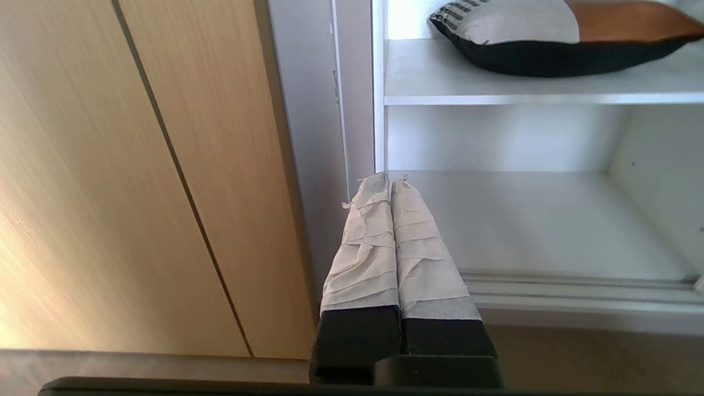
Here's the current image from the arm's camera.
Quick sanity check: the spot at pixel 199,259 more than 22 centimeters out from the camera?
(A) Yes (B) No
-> A
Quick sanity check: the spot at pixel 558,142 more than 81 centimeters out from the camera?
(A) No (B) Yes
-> B
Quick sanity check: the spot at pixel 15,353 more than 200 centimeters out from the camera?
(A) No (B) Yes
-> A
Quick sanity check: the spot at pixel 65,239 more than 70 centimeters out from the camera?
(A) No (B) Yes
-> A
